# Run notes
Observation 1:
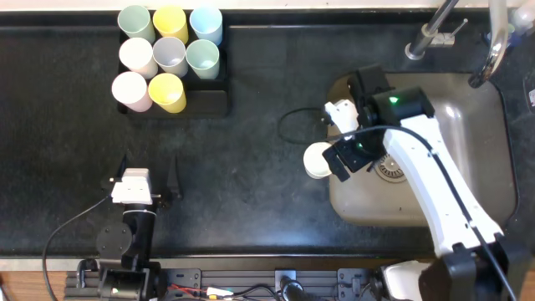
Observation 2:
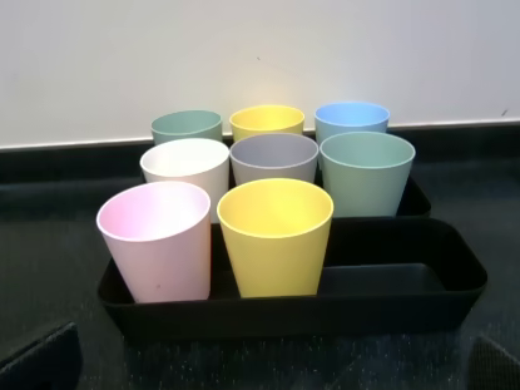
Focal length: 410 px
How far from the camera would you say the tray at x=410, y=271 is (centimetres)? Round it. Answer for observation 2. About 34 cm.
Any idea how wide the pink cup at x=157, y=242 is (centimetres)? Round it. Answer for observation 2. About 7 cm.
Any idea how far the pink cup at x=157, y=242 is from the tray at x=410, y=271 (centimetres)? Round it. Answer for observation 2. About 21 cm.
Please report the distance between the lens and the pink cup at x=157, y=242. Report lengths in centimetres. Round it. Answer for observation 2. About 25 cm.
